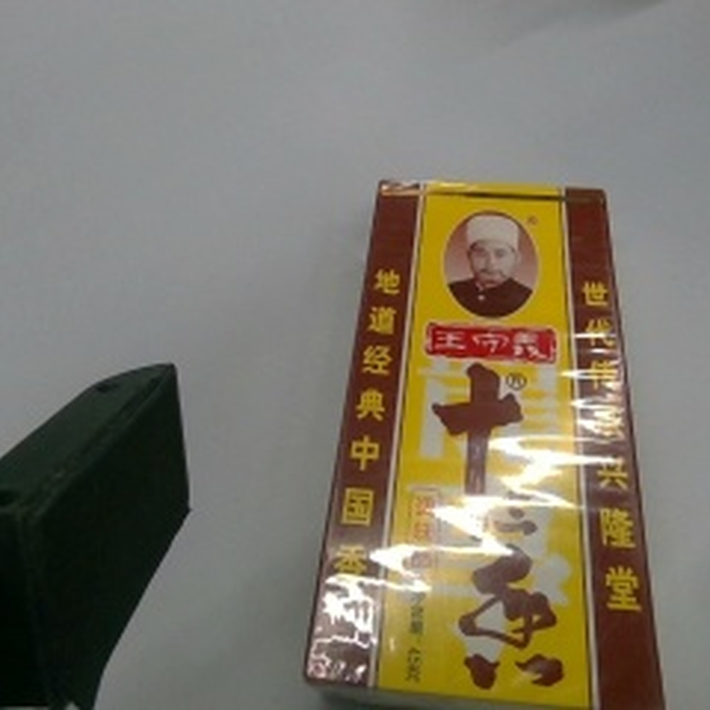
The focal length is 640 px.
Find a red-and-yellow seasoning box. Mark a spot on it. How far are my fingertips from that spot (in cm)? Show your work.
Where the fingertips would meet: pixel (446, 397), depth ≈ 11.4 cm
Red-and-yellow seasoning box: pixel (483, 584), depth ≈ 11.1 cm
Ahead = object depth - fingertip depth = 11.1 - 11.4 = -0.3 cm
Right of the fingertips ≈ 0.6 cm
Down from the fingertips ≈ 3.2 cm
Straight-line distance = sqrt(ahead^2 + right^2 + down^2) = sqrt((-0.3)^2 + 0.6^2 + 3.2^2) = 3.3 cm
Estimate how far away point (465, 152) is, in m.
0.207
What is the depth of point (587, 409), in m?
0.129
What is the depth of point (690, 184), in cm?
19.7
